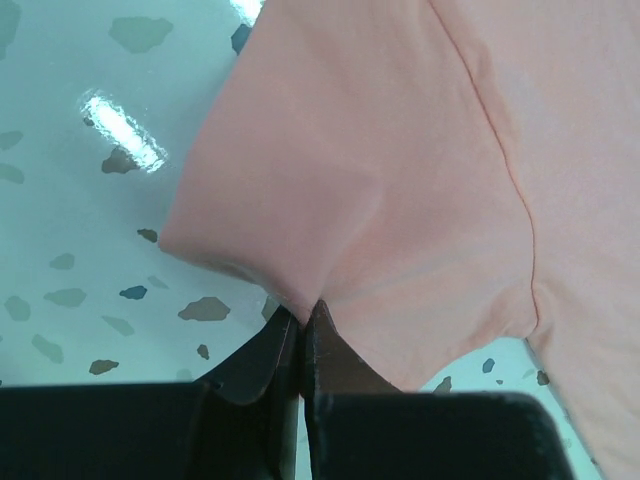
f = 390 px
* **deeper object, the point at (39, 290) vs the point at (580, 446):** The point at (580, 446).
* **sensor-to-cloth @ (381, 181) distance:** 169 millimetres.
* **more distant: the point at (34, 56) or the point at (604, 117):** The point at (604, 117).
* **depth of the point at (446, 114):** 166 millimetres.
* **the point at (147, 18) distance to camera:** 140 millimetres.
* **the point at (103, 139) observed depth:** 149 millimetres.
